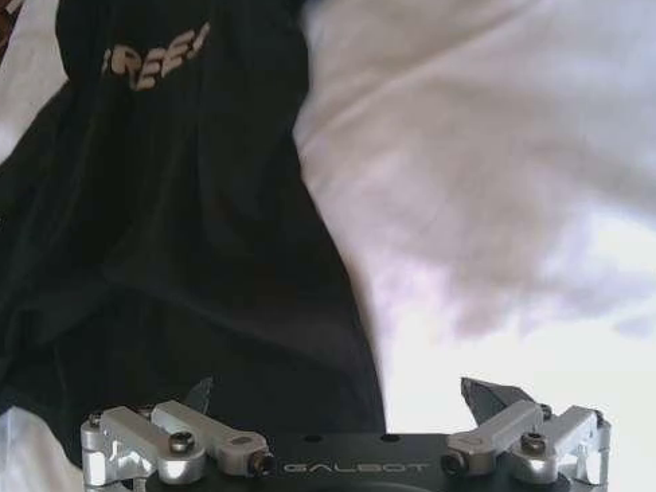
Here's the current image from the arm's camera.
Question: From the camera's point of view, which is nearer: the point at 277,291 or the point at 105,350?
Answer: point at 277,291

Question: From the camera's point of view, which is nearer: the point at 291,325 or the point at 531,270?
Answer: point at 531,270

Question: From the camera's point of view, which is nearer: the point at 35,19 or the point at 320,155?
Answer: point at 320,155

Question: I want to know how far the point at 604,110 is from the camera. Use meters. Leave out the unit.
Answer: 0.238

Question: Checking: how far is the point at 320,155 from the point at 35,19 in meters? Leave out the unit.
Answer: 0.850

Question: How distant is the point at 105,350 from the point at 531,270 in meters? Leave out the unit.
Answer: 0.282

Question: Tell me how far it is between the point at 277,291 and the point at 291,325. Use meters. Leave out the unit.
Answer: 0.025

